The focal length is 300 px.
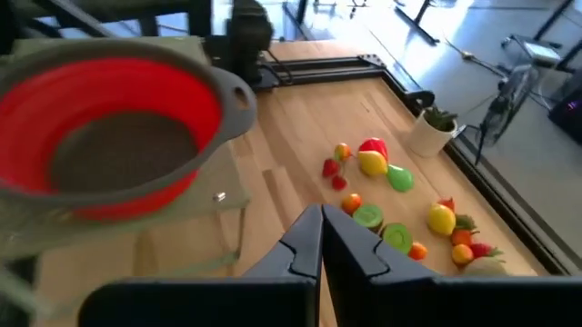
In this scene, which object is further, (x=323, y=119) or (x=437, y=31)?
(x=437, y=31)

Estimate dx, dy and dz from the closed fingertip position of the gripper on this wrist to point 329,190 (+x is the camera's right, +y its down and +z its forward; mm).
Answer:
(48, 29, 409)

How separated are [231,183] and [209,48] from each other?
48.6cm

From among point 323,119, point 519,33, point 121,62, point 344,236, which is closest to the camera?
point 344,236

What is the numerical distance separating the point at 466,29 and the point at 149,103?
12.708ft

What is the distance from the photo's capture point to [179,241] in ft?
1.36

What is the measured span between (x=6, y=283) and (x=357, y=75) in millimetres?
724

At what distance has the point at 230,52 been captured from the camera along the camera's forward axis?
588 mm

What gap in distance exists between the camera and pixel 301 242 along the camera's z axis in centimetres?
7.3

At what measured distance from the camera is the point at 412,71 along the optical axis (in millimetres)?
2513

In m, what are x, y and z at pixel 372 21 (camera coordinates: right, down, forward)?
(0.774, -1.455, 2.989)

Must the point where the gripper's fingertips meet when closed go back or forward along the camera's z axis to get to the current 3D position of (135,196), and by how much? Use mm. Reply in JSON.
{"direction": "forward", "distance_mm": 88}

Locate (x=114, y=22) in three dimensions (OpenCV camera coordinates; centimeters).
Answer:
(-42.3, -32.8, 67.4)

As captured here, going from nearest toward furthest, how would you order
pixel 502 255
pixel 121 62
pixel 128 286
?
1. pixel 128 286
2. pixel 121 62
3. pixel 502 255

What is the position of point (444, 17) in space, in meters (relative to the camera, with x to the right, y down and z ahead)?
(1.701, -1.684, 3.360)

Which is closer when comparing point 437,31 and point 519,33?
point 437,31

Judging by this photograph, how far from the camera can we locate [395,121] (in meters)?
0.68

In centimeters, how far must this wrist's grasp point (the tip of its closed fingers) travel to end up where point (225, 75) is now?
22.9

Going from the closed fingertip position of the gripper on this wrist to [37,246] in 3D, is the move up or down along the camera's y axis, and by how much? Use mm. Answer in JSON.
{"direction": "down", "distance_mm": 49}

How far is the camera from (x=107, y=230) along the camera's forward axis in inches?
10.05

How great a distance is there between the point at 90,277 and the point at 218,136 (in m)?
0.28

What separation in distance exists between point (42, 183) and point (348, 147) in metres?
0.45

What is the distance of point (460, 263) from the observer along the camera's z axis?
1.507 ft

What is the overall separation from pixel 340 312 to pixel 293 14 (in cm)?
302.6

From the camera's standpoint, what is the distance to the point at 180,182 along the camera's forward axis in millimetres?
220

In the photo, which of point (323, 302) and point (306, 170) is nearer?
point (323, 302)

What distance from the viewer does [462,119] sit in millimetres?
2190
